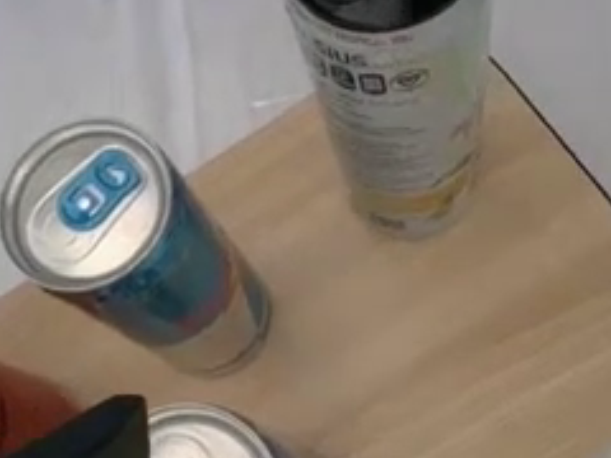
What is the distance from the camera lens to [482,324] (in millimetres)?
332

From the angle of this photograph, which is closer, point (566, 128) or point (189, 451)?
point (189, 451)

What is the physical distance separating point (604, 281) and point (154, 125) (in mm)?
242

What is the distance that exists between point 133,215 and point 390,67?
8.0 centimetres

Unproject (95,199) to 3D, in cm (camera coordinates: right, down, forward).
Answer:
(-5.8, -0.8, 22.9)

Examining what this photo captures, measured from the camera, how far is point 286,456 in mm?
225

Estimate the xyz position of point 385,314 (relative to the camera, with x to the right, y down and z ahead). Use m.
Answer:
(0.033, 0.036, 0.340)

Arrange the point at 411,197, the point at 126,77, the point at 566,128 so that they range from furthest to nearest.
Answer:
the point at 126,77 → the point at 566,128 → the point at 411,197

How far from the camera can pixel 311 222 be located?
35.8cm

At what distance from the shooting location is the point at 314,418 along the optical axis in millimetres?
330

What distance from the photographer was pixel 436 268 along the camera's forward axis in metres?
0.34

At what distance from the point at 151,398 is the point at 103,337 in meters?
0.04

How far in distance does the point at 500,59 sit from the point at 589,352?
0.17m

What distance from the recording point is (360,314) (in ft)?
1.12

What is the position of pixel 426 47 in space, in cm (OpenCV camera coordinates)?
(3.1, -4.6, 21.4)

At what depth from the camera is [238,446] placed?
0.20 metres

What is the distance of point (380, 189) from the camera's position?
0.999ft

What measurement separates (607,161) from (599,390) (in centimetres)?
12.8

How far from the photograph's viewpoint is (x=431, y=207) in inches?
12.50

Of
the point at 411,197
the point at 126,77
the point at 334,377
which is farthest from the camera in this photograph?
the point at 126,77

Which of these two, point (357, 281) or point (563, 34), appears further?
point (563, 34)

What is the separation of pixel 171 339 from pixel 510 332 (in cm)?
13.8
